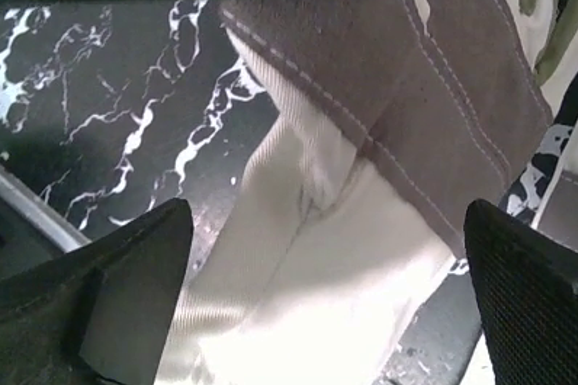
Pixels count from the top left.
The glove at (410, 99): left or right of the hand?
Right.

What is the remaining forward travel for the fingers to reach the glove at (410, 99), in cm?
3.3 cm.

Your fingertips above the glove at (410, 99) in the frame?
No.

